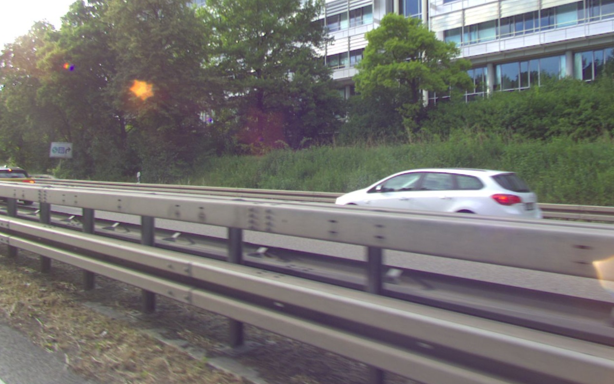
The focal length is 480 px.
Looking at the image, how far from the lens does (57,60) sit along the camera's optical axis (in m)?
29.1

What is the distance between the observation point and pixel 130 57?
26329 mm

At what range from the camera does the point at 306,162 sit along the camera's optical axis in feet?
75.7

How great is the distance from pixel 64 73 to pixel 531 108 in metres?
26.5

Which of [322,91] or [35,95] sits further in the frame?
[35,95]

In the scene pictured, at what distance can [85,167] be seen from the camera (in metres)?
36.8

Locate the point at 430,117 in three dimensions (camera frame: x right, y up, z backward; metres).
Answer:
(6.87, 4.00, -26.50)

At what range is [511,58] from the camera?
32513mm

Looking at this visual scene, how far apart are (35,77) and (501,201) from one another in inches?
1409

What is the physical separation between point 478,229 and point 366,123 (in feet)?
65.3

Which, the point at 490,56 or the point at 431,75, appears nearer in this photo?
the point at 431,75

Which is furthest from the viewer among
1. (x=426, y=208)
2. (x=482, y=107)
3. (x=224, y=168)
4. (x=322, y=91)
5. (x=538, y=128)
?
(x=322, y=91)

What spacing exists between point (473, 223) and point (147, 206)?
1487cm

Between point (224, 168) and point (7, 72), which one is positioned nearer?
point (224, 168)

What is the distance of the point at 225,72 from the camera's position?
31.9m

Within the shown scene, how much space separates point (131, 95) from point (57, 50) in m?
6.98

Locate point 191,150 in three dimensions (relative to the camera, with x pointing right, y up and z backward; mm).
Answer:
(-6985, 2420, -29149)

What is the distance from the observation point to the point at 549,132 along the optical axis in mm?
20311

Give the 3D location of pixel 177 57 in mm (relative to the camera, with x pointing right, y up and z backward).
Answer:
(-7634, 7681, -28082)

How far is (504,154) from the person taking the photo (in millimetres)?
17130

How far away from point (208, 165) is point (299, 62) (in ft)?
29.5

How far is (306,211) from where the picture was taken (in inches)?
746

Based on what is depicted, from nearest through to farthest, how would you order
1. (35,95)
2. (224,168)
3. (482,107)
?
(482,107) < (224,168) < (35,95)
